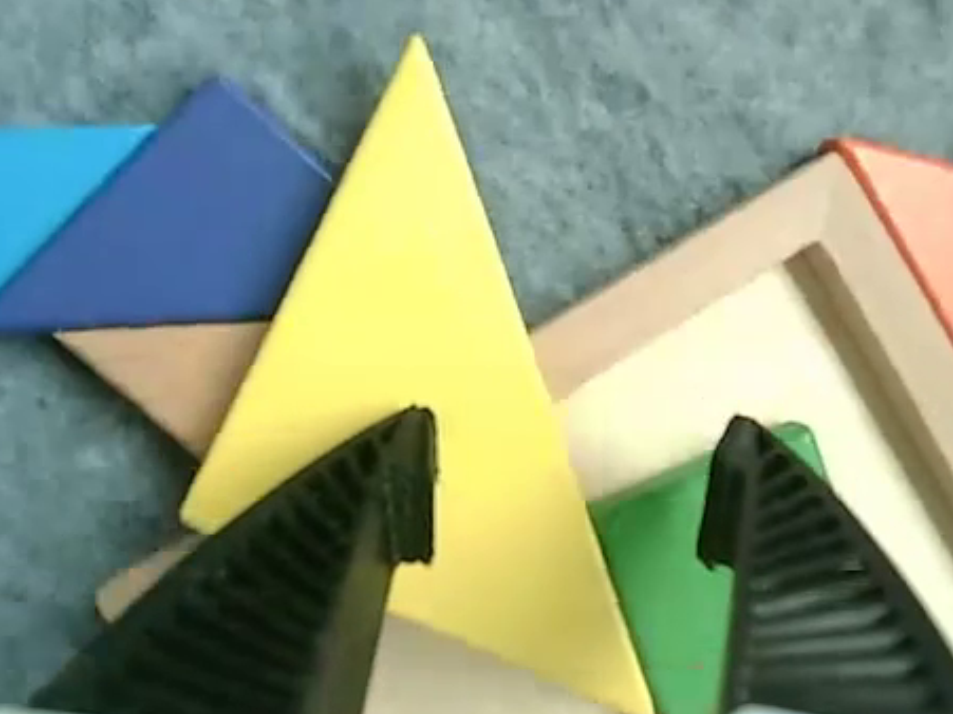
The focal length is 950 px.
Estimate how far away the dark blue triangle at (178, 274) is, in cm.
12.3
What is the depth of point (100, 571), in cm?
13.4
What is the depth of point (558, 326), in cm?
13.3
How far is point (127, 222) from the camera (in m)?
0.125
